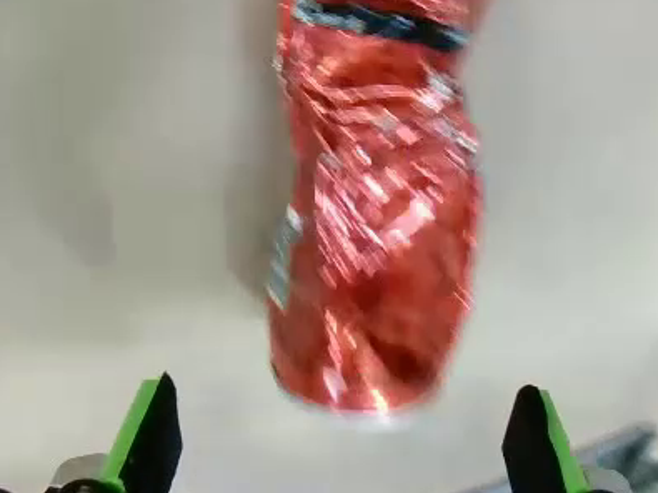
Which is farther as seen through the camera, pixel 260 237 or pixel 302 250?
pixel 260 237

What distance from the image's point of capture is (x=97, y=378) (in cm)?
17.5

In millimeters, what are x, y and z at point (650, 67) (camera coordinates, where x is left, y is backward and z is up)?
(-118, -193, 65)

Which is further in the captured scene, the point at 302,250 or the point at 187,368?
the point at 187,368

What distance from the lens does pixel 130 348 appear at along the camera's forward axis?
174mm

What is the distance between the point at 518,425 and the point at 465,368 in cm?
9.7

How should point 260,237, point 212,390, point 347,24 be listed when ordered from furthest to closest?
point 212,390 > point 260,237 > point 347,24

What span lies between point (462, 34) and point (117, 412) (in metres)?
0.153

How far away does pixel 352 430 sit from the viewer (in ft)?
0.747

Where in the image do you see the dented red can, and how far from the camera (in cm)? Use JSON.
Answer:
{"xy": [378, 162], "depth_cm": 12.2}

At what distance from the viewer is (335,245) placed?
0.424 feet

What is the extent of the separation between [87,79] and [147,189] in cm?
3.3

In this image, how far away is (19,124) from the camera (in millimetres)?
132

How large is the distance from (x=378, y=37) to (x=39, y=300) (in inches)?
4.53

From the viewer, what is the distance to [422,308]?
0.456ft

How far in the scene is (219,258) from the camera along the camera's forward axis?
0.170 metres

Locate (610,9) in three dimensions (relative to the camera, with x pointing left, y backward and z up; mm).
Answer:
(-94, -176, 78)

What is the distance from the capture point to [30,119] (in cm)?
13.3
